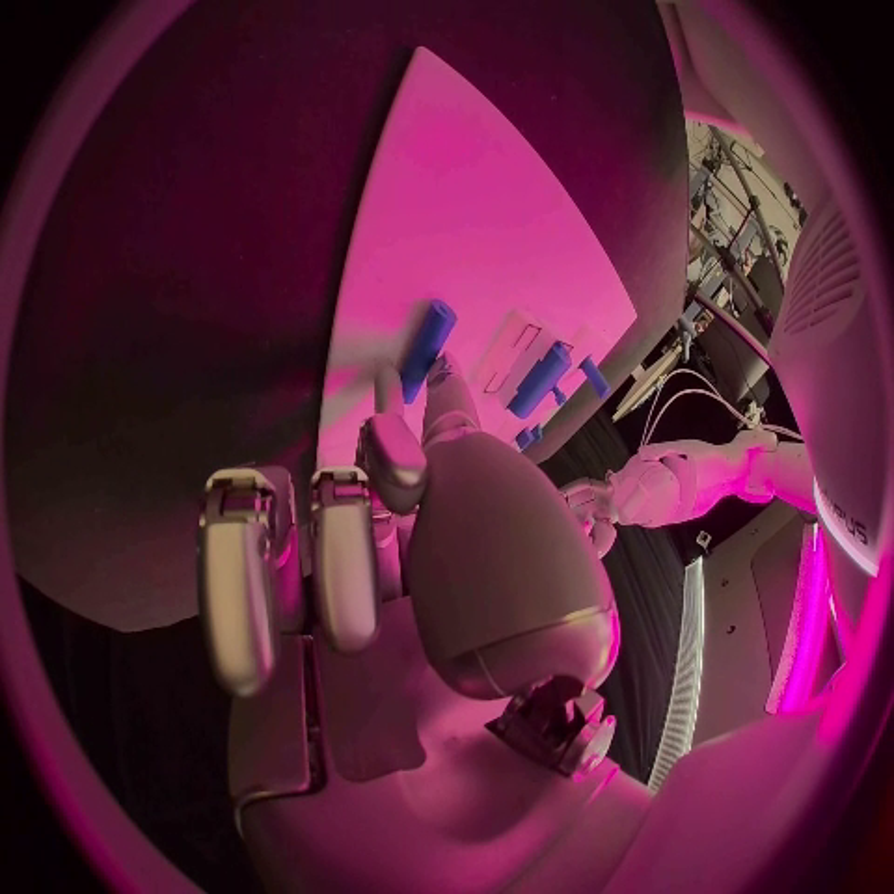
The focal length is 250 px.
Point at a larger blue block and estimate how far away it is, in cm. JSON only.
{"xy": [541, 379], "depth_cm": 18.9}
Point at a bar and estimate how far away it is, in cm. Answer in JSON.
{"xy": [427, 343], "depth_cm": 12.7}
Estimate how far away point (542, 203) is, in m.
0.103
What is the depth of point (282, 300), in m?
0.081
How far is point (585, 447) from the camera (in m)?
1.580
